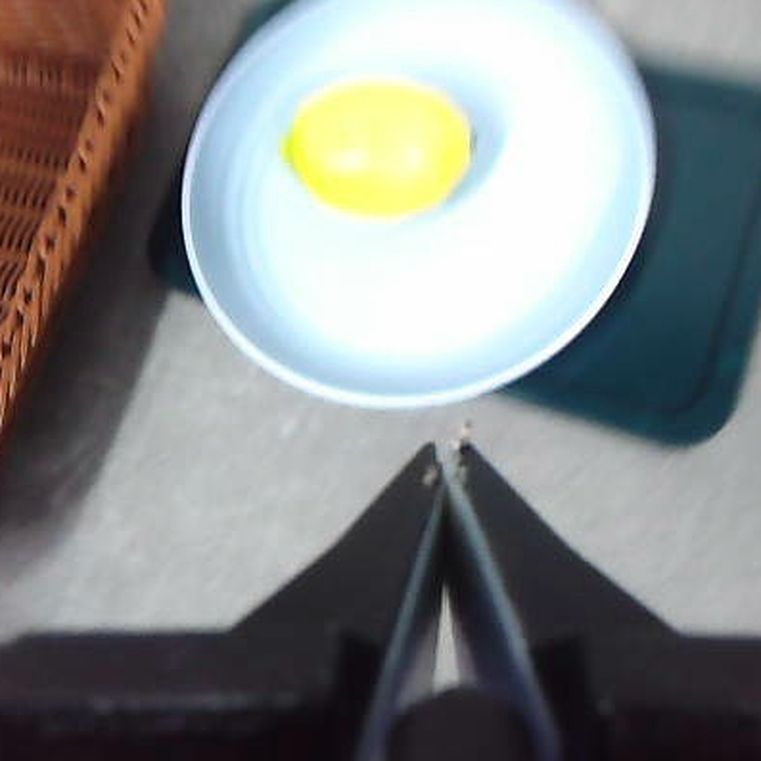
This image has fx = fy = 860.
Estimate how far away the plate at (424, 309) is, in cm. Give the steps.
Real size: about 19.5 cm
Edge pixels: (183, 182), (652, 182)
Apparent size = 652 - 183 = 469 px
Distance from the camera = focal length * real size / apparent size = 860 * 19.5 / 469 = 35.8 cm
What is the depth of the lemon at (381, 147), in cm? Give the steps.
Real size: about 7.4 cm
Edge pixels: (284, 147), (470, 147)
Apparent size = 470 - 284 = 186 px
Distance from the camera = focal length * real size / apparent size = 860 * 7.4 / 186 = 34.2 cm
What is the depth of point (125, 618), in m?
0.353
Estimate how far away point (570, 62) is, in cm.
37.2
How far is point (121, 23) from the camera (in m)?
0.361
